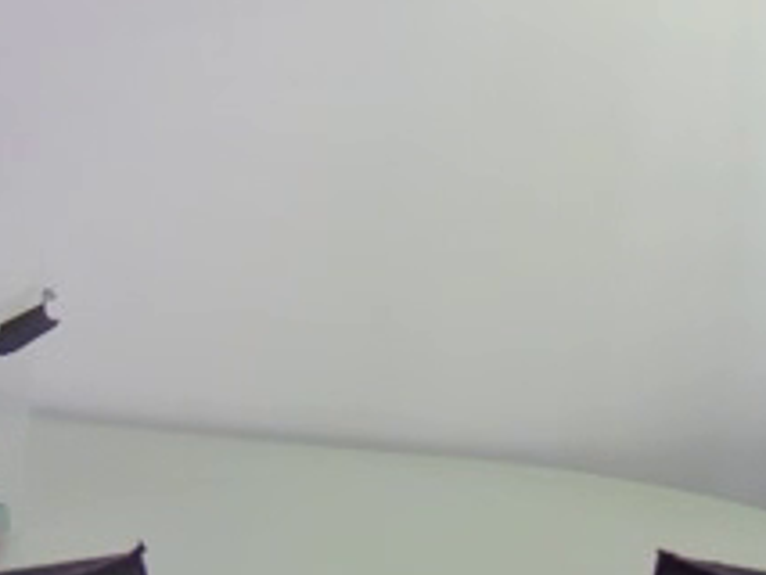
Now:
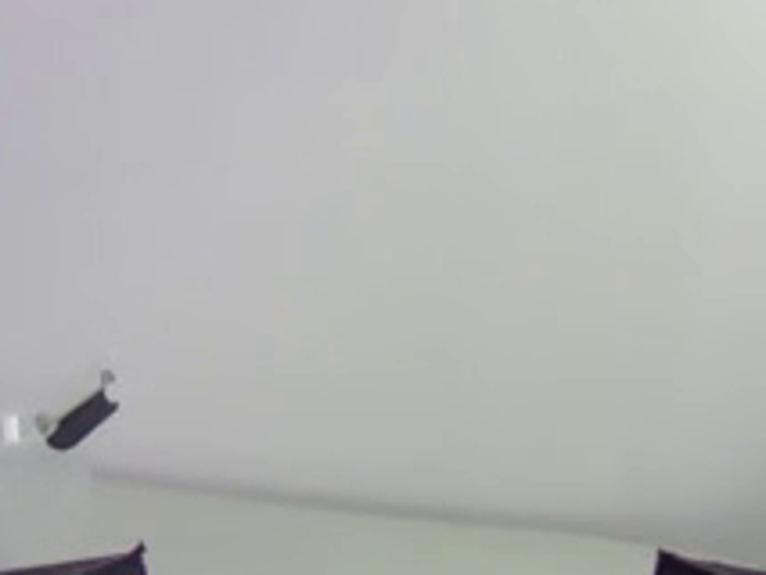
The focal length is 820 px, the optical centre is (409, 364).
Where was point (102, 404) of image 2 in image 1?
[42, 318]
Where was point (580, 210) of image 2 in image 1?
[516, 148]
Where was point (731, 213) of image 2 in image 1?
[666, 153]
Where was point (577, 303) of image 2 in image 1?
[512, 239]
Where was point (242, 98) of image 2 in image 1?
[184, 40]
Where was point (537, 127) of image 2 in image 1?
[474, 67]
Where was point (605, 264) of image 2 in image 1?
[541, 201]
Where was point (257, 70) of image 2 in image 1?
[199, 12]
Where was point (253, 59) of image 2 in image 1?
[195, 2]
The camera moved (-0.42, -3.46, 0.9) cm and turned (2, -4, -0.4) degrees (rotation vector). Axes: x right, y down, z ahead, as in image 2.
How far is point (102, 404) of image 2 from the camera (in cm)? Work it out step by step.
In image 1: (42, 318)
Lens distortion: too large to triangulate
Depth ≈ 48.0 cm
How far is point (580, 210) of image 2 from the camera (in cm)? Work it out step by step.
In image 1: (516, 148)
Lens distortion: too large to triangulate
Depth ≈ 76.0 cm
